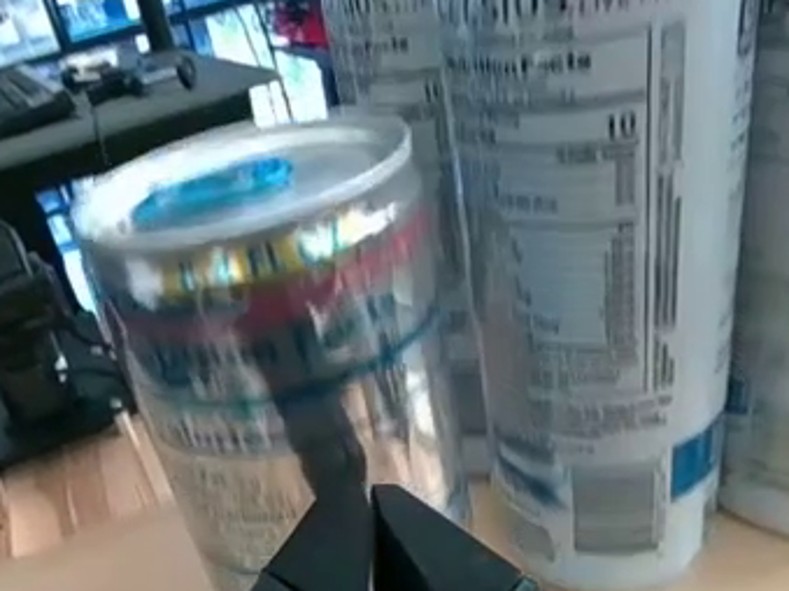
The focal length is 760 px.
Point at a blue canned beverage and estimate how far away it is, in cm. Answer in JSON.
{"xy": [259, 231], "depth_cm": 9.1}
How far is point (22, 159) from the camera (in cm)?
89.2
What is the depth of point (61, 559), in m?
0.256
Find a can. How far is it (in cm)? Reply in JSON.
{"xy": [594, 50], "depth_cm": 11.9}
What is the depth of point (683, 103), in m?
0.124
